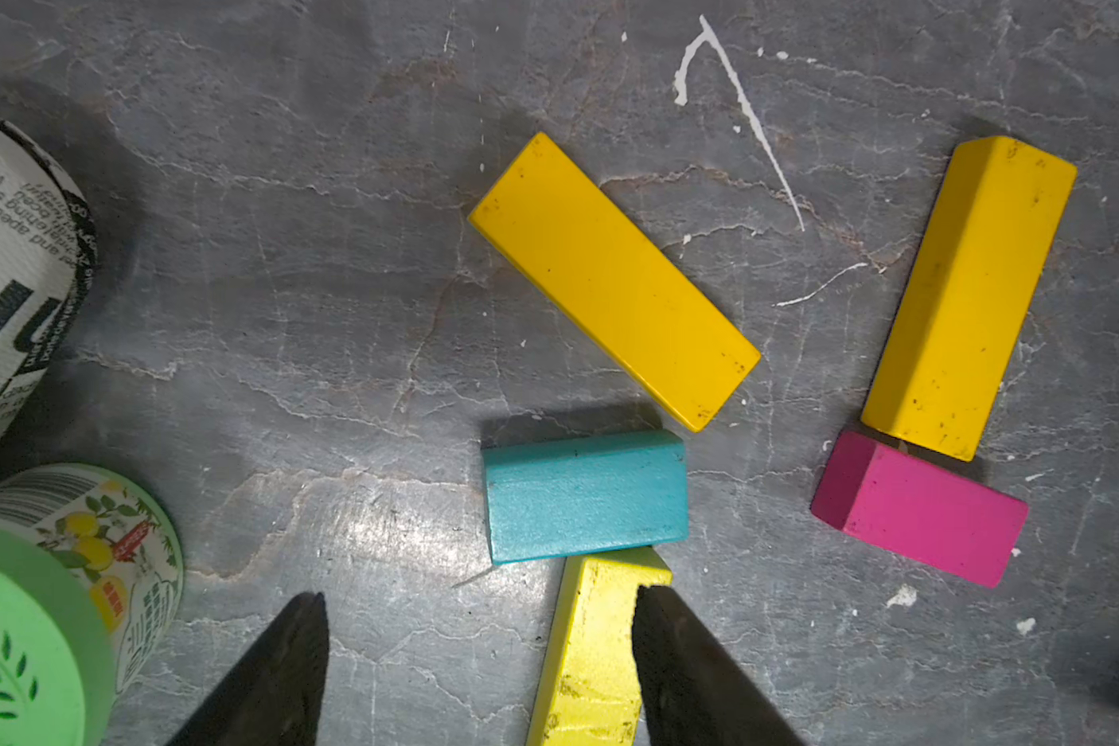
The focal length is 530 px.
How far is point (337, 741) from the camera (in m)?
0.172
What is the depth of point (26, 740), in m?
0.111
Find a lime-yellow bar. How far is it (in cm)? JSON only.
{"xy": [587, 708], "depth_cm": 16.5}
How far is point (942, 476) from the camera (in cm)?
16.7
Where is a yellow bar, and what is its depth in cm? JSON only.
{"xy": [550, 220], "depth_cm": 15.1}
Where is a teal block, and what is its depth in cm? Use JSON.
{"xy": [582, 496], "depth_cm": 15.9}
